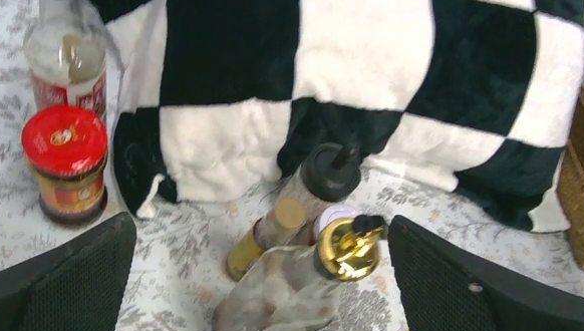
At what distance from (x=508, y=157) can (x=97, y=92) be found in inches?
20.05

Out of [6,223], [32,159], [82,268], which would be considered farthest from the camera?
[6,223]

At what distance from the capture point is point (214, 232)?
0.491 meters

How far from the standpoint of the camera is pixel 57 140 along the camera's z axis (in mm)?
337

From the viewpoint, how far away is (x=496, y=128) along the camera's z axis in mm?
549

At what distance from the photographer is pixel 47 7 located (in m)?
0.302

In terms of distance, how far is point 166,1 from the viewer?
1.487 feet

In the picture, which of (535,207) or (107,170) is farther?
(535,207)

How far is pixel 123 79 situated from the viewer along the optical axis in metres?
0.526

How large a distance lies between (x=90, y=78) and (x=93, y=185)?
0.095m

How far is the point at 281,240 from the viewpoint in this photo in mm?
370

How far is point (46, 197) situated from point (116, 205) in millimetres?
91

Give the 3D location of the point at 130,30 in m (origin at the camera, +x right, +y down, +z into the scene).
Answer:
(-0.201, -0.168, 0.526)

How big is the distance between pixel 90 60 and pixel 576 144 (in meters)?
0.825

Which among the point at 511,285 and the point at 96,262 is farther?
the point at 96,262

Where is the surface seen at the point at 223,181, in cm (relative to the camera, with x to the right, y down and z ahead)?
(-8.0, 1.8, 49.7)

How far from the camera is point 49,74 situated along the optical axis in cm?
33.8

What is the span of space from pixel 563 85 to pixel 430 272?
1.854ft

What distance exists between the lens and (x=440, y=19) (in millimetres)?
487

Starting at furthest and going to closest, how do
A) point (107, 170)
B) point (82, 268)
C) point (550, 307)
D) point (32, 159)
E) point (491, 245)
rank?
point (491, 245)
point (107, 170)
point (32, 159)
point (82, 268)
point (550, 307)

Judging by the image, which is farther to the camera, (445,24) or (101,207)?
(445,24)

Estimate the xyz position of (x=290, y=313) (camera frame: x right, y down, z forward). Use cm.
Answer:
(-0.1, 9.6, 28.0)

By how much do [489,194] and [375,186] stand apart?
0.584 feet
